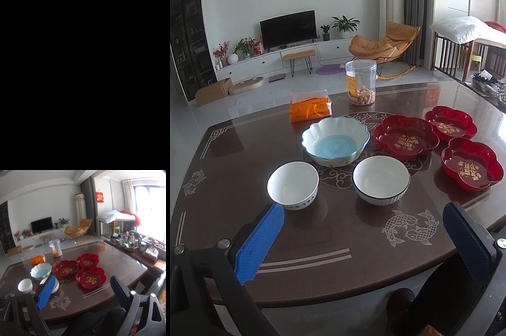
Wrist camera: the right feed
What's the overall length of the orange packet at <311, 110>? Measure in centimeters.
14.5
Estimate the real-world distance between the wider white bowl at <381, 180> and the small white bowl at <293, 185>. Measure in centimeters.
19.4
Let me know the depth of the dark table at <329, 232>. Measure in centimeters.
33.6
Out of the small white bowl at <293, 185> and the orange packet at <311, 110>, which is closer in?
small white bowl
